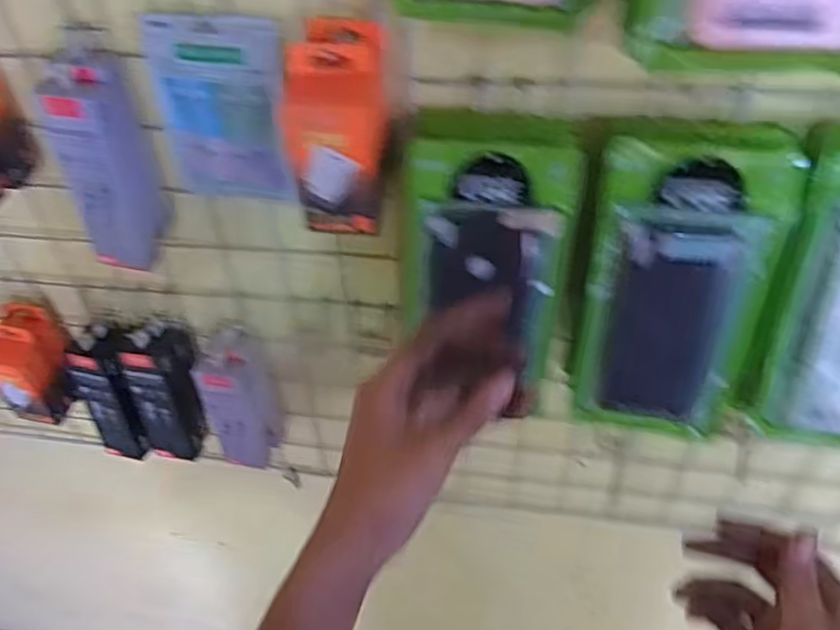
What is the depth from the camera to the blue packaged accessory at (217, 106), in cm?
55.2
